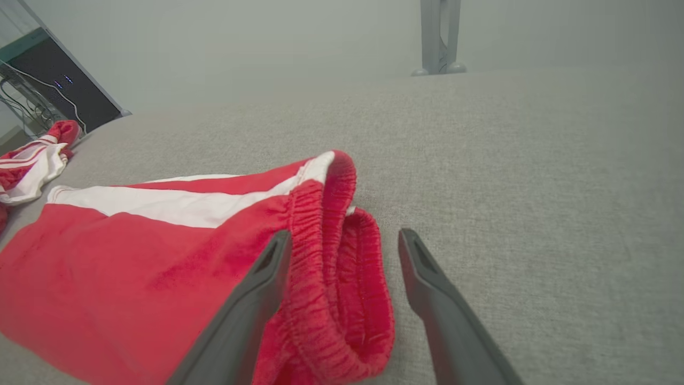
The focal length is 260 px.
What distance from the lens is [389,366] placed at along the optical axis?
0.393ft

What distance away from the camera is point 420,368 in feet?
0.38

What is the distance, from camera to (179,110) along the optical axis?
0.40 meters

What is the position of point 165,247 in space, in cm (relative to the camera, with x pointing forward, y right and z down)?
(16.9, -11.5, 2.2)

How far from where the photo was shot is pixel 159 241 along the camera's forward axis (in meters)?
0.17

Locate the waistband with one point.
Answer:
(342, 257)

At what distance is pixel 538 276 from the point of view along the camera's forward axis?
12.7 centimetres

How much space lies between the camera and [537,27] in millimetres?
434

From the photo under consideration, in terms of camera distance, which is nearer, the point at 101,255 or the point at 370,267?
the point at 370,267

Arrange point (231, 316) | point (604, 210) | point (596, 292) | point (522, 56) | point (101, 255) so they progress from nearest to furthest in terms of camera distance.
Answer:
point (231, 316), point (596, 292), point (604, 210), point (101, 255), point (522, 56)

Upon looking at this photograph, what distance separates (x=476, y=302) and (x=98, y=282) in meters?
0.23

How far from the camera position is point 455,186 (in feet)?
0.56

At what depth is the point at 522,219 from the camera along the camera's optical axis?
14.7 centimetres

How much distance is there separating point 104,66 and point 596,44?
3.793 feet

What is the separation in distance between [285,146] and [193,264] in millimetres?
136

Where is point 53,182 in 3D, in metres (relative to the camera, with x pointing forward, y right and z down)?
(0.347, -0.399, -0.044)

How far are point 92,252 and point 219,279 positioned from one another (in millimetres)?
120

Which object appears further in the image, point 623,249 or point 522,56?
point 522,56
